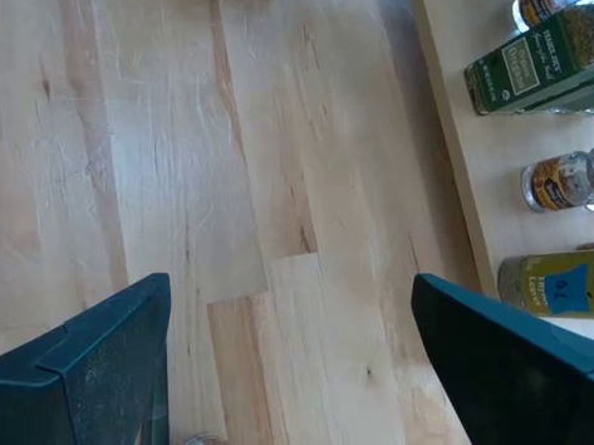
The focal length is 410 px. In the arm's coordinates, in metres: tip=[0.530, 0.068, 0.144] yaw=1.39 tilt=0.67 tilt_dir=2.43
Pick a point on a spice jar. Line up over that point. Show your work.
Spice jar: pixel (578, 179)
Where the gripper would land: (179, 297)
Error right in the picture ≈ 0.268 m
Error up in the picture ≈ 0.085 m
Picture right, in the arm's axes = (cos(yaw), sin(yaw)) = (cos(1.39), sin(1.39)) = (0.180, 0.984)
Picture up, in the arm's axes = (-sin(yaw), cos(yaw)) = (-0.984, 0.180)
Move = error right × picture right + error up × picture up = 0.268 × (0.180, 0.984) + 0.085 × (-0.984, 0.180) = (-0.035, 0.279) m
New position = tip + move = (0.530, 0.068) + (-0.035, 0.279) = (0.495, 0.347) m
Distance to move = √((-0.035)² + 0.279²) = 0.281 m
Lined up already (within 0.02 m)? 0.281 ≥ 0.02, so no
